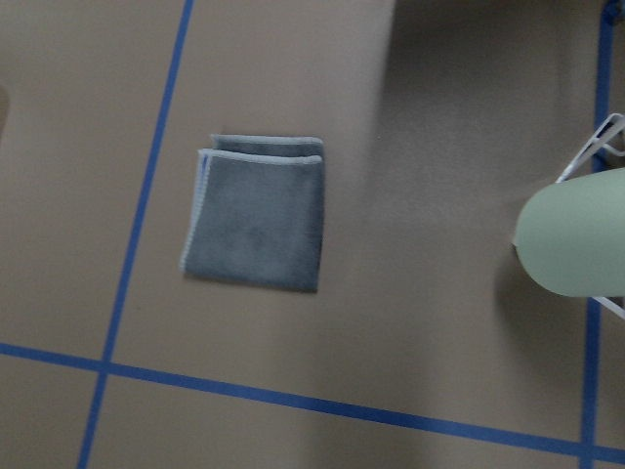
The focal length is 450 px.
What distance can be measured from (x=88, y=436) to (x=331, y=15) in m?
0.45

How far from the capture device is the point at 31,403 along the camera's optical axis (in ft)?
1.37

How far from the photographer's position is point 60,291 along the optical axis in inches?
17.15

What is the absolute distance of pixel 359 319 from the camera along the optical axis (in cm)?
37.7

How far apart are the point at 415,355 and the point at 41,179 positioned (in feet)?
1.34

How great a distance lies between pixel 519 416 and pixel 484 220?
15.4cm

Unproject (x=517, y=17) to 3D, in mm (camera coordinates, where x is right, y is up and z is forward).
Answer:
(183, 194, 405)

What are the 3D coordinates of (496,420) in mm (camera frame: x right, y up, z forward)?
(139, -143, 343)

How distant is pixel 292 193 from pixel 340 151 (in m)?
0.06

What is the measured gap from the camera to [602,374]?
13.23 inches

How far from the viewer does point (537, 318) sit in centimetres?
35.2

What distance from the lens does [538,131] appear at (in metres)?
0.38

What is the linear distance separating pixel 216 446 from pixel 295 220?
0.20 meters

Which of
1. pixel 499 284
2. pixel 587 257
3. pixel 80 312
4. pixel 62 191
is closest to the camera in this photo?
pixel 587 257

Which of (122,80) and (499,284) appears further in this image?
(122,80)

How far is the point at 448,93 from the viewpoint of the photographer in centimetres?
40.3

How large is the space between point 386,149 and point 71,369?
0.35 meters

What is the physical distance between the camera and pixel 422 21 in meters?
0.42

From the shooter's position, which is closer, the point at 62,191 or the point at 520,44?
the point at 520,44

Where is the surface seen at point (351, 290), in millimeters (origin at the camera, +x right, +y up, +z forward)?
(32, -49, 383)

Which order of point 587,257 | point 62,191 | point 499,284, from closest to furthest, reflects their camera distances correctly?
1. point 587,257
2. point 499,284
3. point 62,191

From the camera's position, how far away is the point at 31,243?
17.83 inches
